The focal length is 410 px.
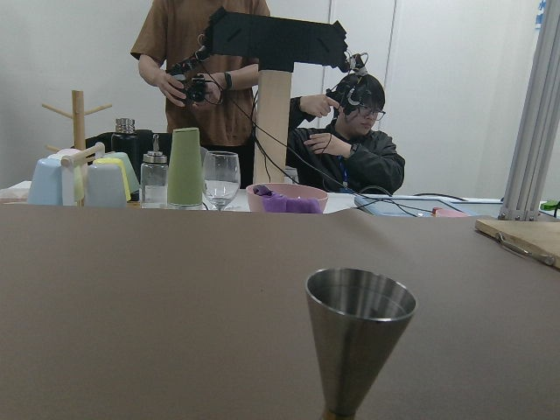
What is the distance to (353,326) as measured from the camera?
152mm

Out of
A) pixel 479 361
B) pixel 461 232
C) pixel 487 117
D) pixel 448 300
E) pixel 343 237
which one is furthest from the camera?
pixel 487 117

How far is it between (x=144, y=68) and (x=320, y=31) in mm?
668

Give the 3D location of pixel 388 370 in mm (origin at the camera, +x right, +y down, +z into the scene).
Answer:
(84, 122, 315)

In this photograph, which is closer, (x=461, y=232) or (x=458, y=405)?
(x=458, y=405)

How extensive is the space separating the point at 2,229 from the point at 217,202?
35.3 cm

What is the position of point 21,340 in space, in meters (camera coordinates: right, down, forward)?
(-0.201, 0.100, 0.314)

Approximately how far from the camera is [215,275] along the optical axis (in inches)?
18.04

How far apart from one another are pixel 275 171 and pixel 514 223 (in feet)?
2.479

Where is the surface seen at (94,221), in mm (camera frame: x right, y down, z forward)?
(-277, 14, 605)

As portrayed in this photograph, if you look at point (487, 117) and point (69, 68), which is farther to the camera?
point (487, 117)

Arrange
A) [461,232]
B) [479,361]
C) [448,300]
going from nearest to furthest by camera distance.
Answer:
1. [479,361]
2. [448,300]
3. [461,232]

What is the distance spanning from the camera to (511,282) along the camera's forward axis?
50.9 cm

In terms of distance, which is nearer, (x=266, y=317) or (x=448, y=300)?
(x=266, y=317)

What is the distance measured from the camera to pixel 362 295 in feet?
0.610

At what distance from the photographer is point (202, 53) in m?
1.250

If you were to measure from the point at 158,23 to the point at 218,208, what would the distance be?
1058mm

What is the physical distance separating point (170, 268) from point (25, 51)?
2.366 metres

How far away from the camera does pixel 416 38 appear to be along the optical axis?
2651mm

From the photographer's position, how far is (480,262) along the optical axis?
0.571 metres

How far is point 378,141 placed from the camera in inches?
66.71

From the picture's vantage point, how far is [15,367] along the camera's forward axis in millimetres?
282

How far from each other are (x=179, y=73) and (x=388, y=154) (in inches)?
33.80
